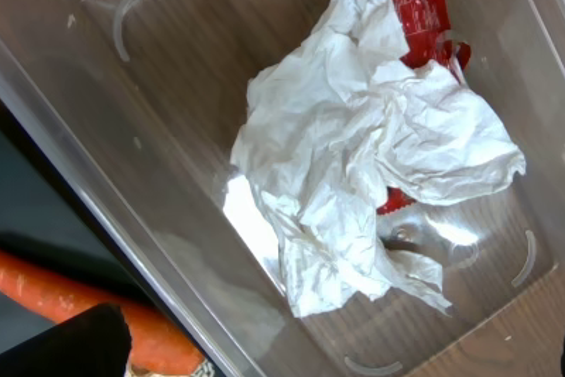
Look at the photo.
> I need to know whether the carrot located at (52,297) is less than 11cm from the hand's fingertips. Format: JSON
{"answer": false}
